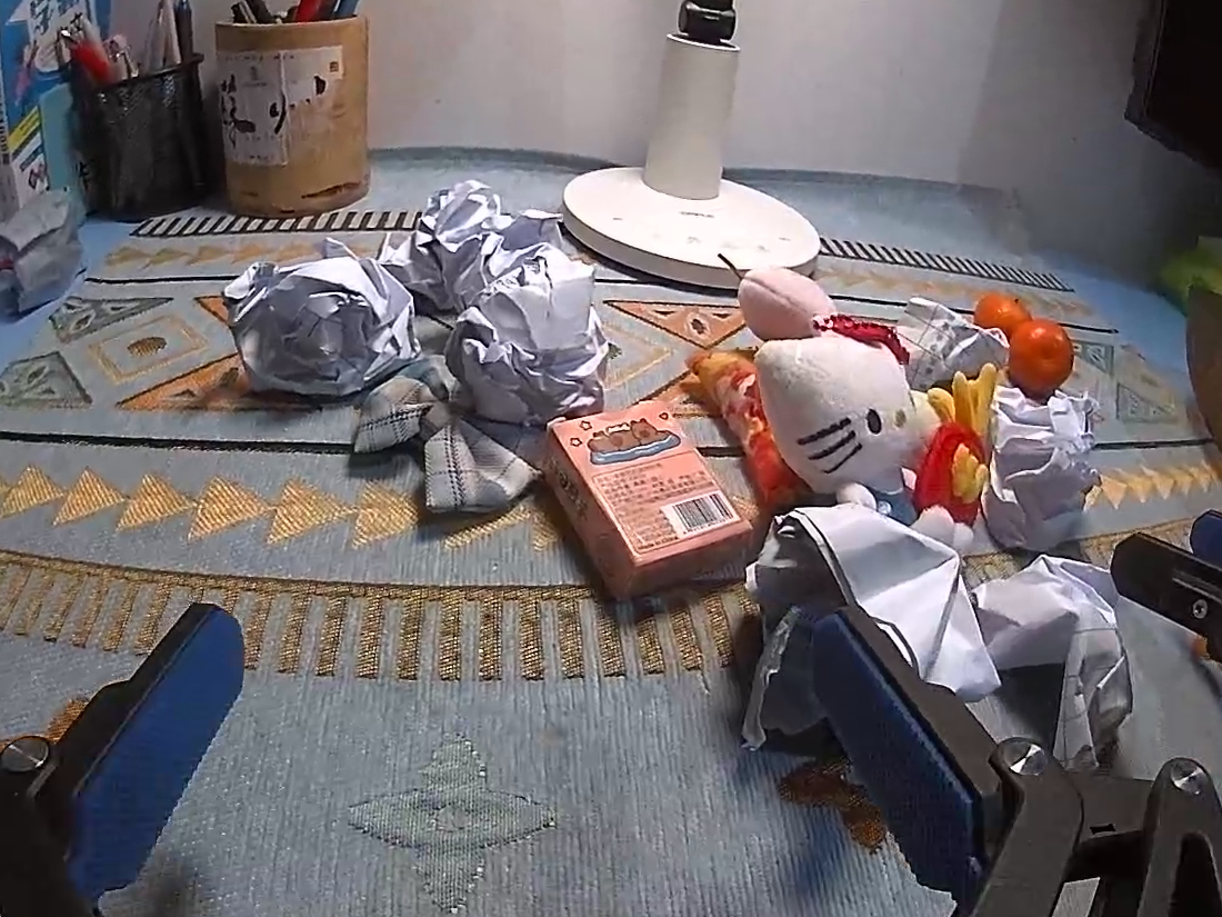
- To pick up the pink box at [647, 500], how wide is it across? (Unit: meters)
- roughly 0.046 m
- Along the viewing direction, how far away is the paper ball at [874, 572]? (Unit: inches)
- roughly 5.1 in
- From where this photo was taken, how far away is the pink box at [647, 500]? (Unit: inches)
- roughly 7.5 in
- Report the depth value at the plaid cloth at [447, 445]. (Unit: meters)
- roughly 0.211 m
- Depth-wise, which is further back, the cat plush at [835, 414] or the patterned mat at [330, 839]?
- the cat plush
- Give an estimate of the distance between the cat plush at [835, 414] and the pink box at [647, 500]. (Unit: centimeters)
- roughly 5.9 cm
